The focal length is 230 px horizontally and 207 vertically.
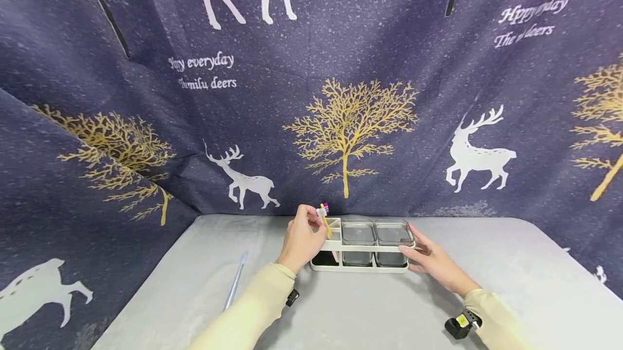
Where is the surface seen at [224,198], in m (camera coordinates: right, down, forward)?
(-0.253, 0.074, 0.654)

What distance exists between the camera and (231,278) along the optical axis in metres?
0.520

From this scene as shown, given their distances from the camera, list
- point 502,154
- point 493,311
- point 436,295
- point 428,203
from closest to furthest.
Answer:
1. point 493,311
2. point 436,295
3. point 502,154
4. point 428,203

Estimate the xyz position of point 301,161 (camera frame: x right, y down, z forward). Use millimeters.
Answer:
(-26, -35, 520)

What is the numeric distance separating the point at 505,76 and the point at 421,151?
0.738 ft

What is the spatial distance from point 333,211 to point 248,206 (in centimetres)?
25.3

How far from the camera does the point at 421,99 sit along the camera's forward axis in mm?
472

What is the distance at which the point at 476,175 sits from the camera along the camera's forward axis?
58.4 cm

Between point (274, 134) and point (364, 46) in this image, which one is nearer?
point (364, 46)

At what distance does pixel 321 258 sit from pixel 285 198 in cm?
19.6

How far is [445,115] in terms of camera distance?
0.469 m

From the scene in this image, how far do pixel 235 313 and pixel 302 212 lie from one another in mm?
204

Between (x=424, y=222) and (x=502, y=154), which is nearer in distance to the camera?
(x=502, y=154)

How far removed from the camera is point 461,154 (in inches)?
22.02

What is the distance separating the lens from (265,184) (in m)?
0.591

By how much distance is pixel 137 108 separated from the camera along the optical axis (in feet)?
1.541

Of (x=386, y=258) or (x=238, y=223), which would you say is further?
(x=238, y=223)

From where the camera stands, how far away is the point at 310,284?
19.90 inches

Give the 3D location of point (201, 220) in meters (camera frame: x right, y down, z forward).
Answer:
(-0.349, 0.156, 0.712)

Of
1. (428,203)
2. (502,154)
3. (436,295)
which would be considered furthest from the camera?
(428,203)

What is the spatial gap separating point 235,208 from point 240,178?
0.409 feet

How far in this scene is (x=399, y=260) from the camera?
521 millimetres

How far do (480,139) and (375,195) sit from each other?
28.5cm
